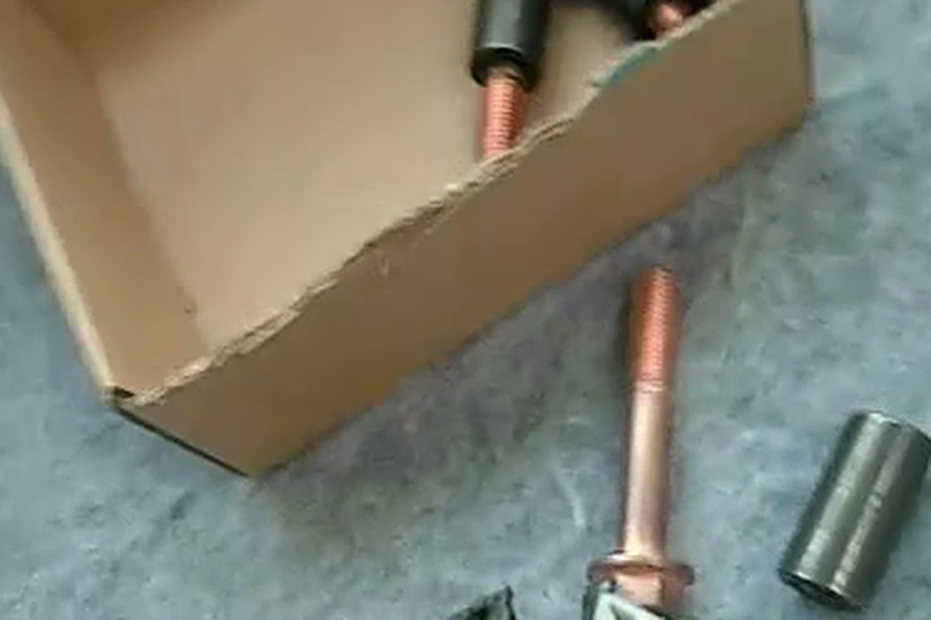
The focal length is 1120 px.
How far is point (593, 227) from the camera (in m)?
0.24
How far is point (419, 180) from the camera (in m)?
0.26
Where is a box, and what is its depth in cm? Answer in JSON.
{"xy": [387, 175], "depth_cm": 26.7}
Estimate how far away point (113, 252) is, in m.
0.24
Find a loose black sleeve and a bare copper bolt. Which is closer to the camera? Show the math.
Loose black sleeve: pixel (857, 506), depth ≈ 19.8 cm
Bare copper bolt: pixel (650, 422), depth ≈ 22.0 cm
Compare the depths: 19.8 < 22.0
Answer: loose black sleeve
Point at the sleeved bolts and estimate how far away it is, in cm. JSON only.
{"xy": [514, 3], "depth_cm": 25.3}
